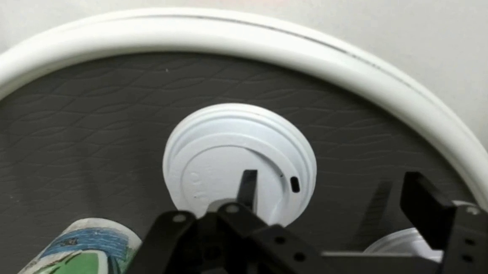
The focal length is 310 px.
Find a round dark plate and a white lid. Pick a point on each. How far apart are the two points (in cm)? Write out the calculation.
Round dark plate: at (105, 97), depth: about 17.1 cm
White lid: at (227, 139), depth: about 15.8 cm
Difference across the image: about 7.3 cm
Depth difference = 17.1 - 15.8 = 1.3 cm
Distance = sqrt(difference across the image^2 + depth difference^2) = sqrt(7.3^2 + 1.3^2) = 7.4 cm
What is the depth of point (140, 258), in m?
0.09
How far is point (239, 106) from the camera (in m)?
0.17
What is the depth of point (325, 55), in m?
0.15
